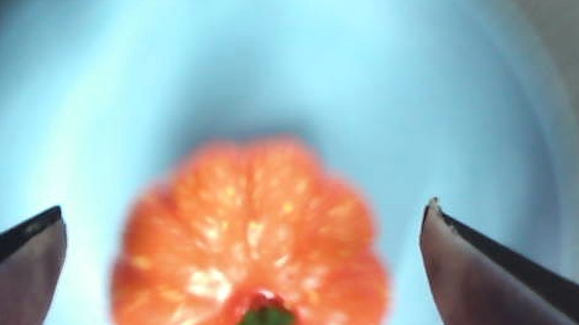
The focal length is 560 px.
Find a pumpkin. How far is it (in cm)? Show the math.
Location: (254, 282)
Edge pixels: (113, 274), (387, 274)
Span in the image = 387 - 113 = 274 px
Physical span ≈ 7.0 cm
Distance from the camera = focal length · physical span / span in the image = 560 · 7.0 / 274 = 14.3 cm
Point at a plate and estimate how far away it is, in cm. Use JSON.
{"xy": [248, 29], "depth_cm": 19.5}
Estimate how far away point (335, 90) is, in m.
0.196
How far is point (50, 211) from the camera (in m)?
0.121
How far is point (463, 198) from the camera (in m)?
0.195
